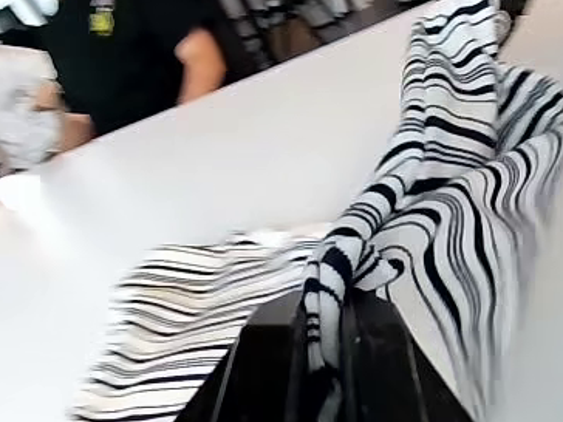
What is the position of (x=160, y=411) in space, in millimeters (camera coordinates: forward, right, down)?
(227, -60, 99)

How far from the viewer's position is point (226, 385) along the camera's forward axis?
0.063 metres

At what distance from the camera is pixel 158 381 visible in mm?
247

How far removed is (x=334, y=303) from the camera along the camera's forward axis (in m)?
0.082

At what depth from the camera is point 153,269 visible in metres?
0.358

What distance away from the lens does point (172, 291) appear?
329 mm

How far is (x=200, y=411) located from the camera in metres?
0.061

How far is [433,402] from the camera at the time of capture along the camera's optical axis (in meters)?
0.057

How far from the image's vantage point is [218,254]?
0.345 metres

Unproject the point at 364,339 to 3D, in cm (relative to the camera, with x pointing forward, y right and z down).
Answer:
(6.8, 1.2, 1.9)

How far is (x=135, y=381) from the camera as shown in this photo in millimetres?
264

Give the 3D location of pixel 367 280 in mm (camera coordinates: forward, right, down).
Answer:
(97, 18, 15)
